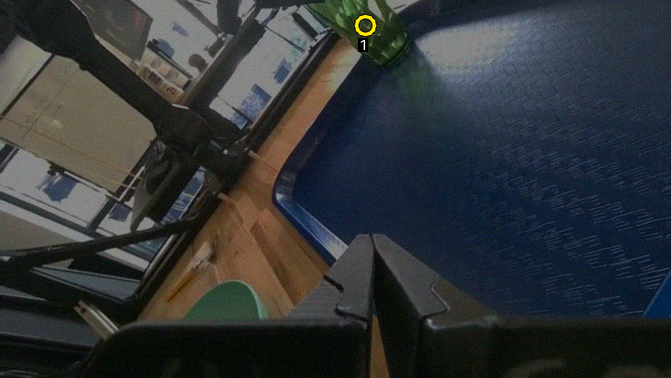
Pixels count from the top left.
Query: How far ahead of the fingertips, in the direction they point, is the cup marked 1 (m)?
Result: 0.392
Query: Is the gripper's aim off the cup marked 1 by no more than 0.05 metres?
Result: no
